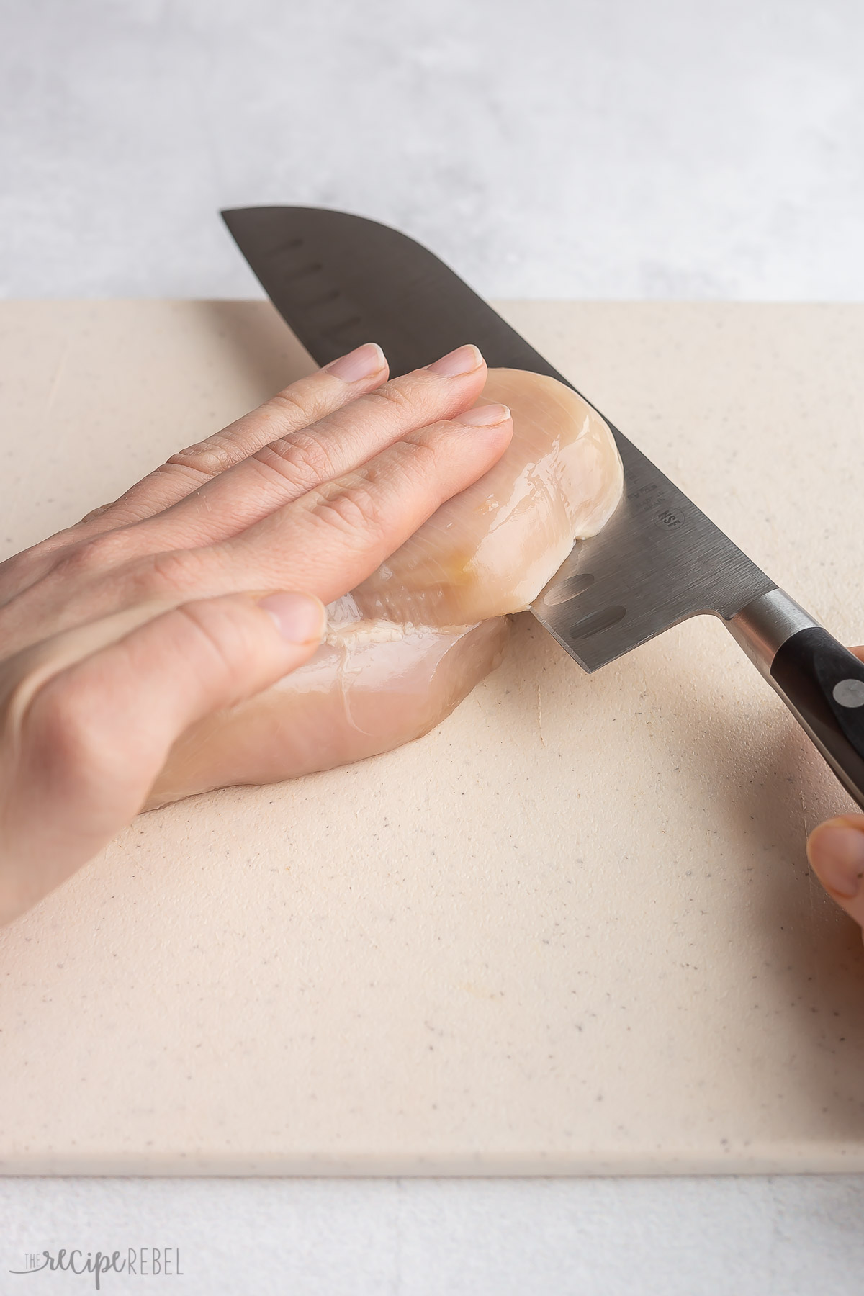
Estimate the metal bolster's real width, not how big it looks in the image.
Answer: About 0.7 inches.
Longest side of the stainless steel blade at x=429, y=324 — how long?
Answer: About 7.7 inches.
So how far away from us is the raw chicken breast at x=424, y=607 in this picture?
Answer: About 13.6 inches.
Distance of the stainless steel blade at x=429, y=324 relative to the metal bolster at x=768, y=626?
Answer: About 6.1 inches.
